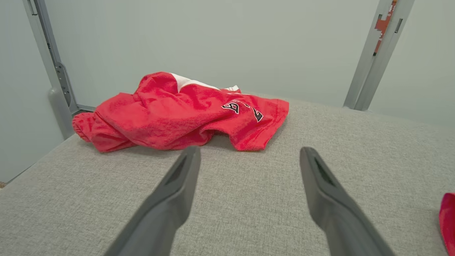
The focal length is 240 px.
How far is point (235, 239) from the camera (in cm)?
19.8
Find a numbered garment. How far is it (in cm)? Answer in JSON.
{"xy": [169, 117], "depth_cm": 26.1}
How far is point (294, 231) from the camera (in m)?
0.207
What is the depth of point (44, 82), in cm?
60.0
